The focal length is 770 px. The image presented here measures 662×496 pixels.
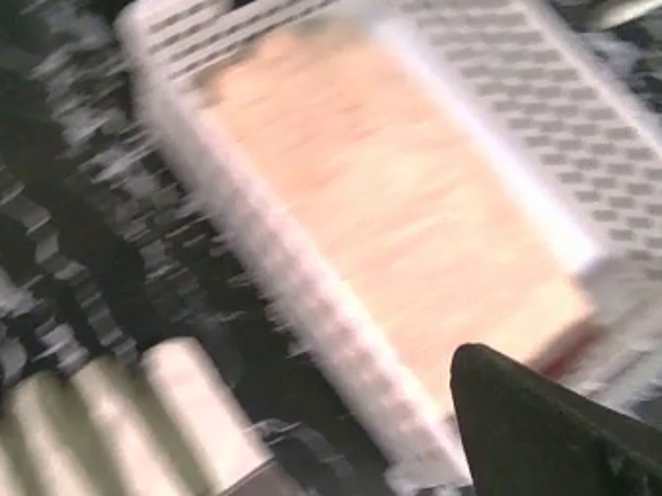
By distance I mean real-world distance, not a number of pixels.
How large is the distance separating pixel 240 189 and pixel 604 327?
0.227 metres

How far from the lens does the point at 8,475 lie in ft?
1.126

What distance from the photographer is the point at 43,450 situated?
0.351m

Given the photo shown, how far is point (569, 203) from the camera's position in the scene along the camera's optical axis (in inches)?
19.33

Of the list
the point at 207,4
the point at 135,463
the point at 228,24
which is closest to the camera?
the point at 135,463

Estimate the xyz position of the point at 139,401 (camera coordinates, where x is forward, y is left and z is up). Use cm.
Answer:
(37.5, 9.7, -7.8)

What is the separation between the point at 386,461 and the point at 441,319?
0.261ft

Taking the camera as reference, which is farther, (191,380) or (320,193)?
(320,193)

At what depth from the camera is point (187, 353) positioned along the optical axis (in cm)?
39.6

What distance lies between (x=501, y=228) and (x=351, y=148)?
0.092 metres

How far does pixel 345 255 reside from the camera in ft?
1.341

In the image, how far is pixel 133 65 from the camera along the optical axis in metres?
0.470

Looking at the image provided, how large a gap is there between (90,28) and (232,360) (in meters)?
0.235

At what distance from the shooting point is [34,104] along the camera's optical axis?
1.446 feet

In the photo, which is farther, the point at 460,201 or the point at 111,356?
the point at 460,201

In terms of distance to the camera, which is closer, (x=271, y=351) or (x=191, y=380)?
(x=191, y=380)

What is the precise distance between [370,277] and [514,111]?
0.157m

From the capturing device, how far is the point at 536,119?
48.1 centimetres

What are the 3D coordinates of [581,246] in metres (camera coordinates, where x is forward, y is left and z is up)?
(0.488, -0.150, 0.001)

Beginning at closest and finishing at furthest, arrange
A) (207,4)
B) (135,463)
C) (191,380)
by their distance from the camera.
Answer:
(135,463)
(191,380)
(207,4)

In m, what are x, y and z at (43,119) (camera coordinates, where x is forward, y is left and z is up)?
(0.438, 0.171, 0.077)

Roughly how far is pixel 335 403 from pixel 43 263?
0.577 feet

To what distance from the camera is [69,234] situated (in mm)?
412
